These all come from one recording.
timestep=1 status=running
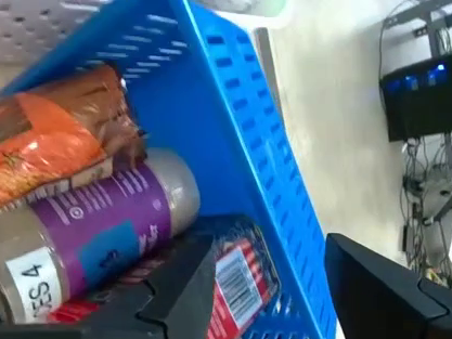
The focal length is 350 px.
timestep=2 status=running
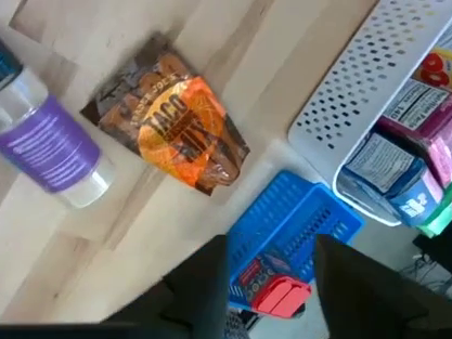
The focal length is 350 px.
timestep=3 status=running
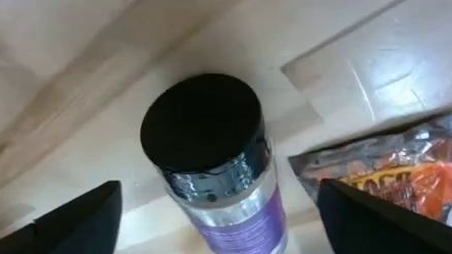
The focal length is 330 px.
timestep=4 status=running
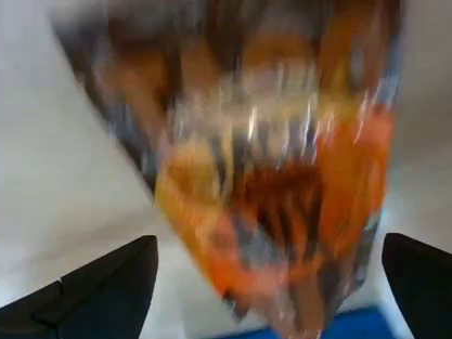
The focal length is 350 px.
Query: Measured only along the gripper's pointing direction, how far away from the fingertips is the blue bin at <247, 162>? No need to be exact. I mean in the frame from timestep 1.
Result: 1cm.
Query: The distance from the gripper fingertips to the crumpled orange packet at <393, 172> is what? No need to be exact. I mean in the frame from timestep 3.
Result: 12cm.
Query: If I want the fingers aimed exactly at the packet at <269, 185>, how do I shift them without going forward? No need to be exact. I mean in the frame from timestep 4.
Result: Left 0cm and up 2cm.
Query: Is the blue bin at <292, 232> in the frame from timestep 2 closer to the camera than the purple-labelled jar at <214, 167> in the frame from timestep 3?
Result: No.
